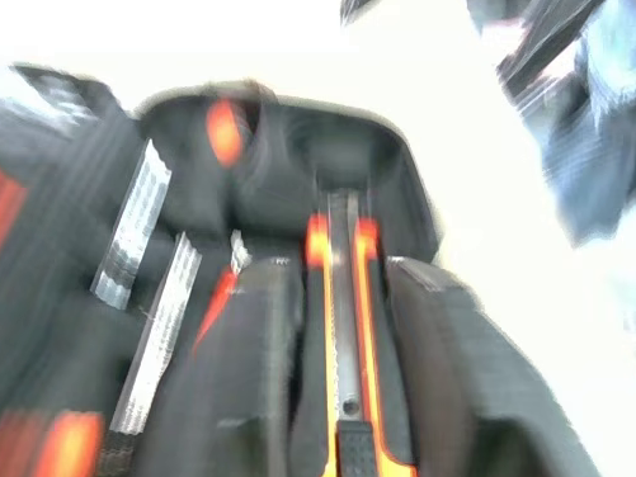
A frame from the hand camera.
Would you say the utility knife at <343, 388> sits under 0.4 meters away from the camera?

Yes.

The point at <239, 239> is how far from the camera (m)? Digits only.

0.213

What's farther from the viewpoint: the point at <573, 369> or the point at <86, 330>?

point at <573, 369>

How distant is the point at <86, 330> from the utility knife at <343, 388> (m)? Digits only.

0.087

Which lies at a shorter distance from the camera: the point at <56, 248> or the point at <424, 86>?

point at <56, 248>

